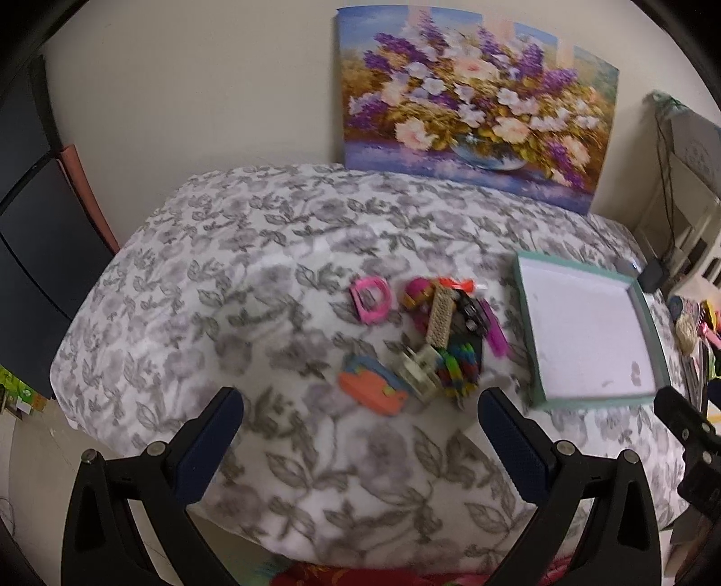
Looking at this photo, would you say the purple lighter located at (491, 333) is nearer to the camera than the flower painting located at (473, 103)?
Yes
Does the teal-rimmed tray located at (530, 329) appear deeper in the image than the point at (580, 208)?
No
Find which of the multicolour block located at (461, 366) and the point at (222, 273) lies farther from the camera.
The point at (222, 273) is farther.
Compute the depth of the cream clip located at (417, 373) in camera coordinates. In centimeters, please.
That's 25.2 cm.
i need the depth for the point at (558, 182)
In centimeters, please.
Roughly 44.6 cm from the viewpoint.
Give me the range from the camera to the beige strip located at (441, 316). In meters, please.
Somewhere near 0.288 m.
